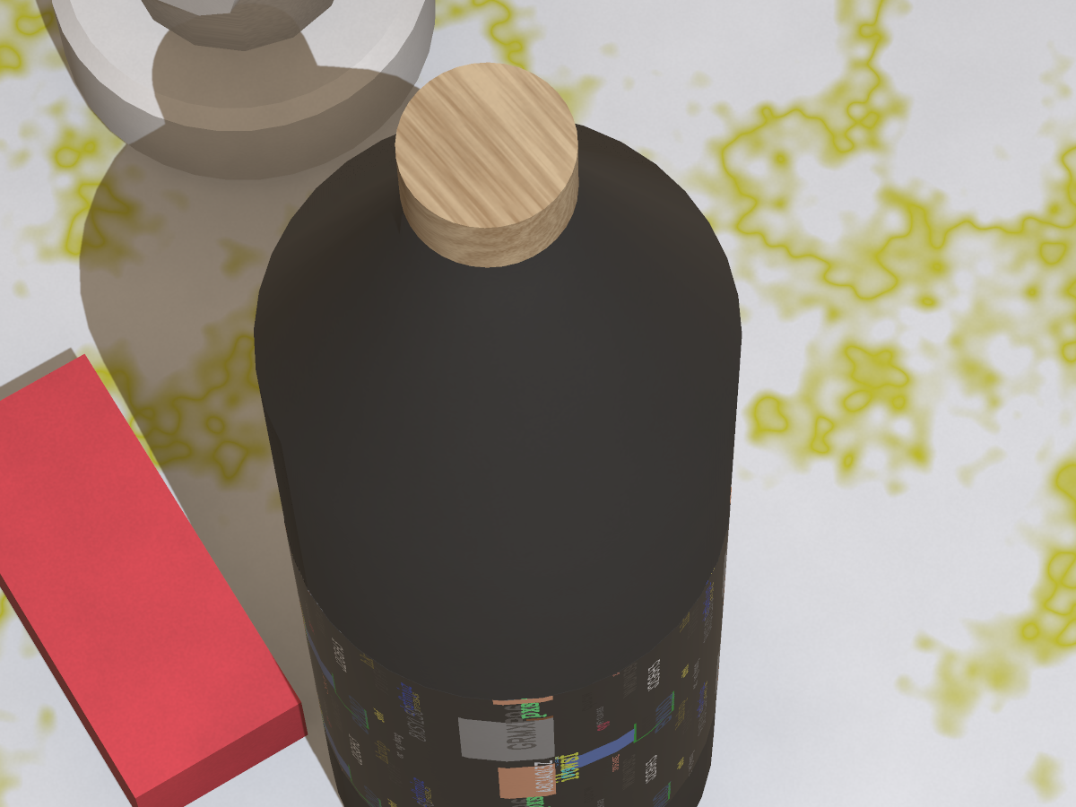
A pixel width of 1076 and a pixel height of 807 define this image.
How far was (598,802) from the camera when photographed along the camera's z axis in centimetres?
93.3

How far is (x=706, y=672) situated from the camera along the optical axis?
3.033 ft

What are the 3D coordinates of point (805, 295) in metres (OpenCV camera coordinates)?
(0.064, -0.026, 1.059)

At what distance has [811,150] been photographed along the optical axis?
107.3cm

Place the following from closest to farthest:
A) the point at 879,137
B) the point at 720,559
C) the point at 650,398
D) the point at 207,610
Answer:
the point at 650,398 → the point at 720,559 → the point at 207,610 → the point at 879,137

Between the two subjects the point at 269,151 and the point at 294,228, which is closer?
the point at 294,228

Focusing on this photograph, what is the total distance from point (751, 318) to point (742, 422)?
0.087ft

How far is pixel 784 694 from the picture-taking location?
1021mm

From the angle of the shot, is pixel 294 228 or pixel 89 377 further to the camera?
pixel 89 377

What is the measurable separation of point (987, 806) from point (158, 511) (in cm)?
20.0

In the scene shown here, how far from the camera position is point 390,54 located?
1049 millimetres

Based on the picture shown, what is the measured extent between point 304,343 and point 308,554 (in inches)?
2.74

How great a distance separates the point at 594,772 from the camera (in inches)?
35.95

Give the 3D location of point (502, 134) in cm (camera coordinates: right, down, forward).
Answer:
(-0.6, -4.4, 73.2)

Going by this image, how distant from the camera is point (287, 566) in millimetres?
1035

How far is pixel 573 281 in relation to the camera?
2.474 feet

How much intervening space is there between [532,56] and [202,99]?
0.089 meters
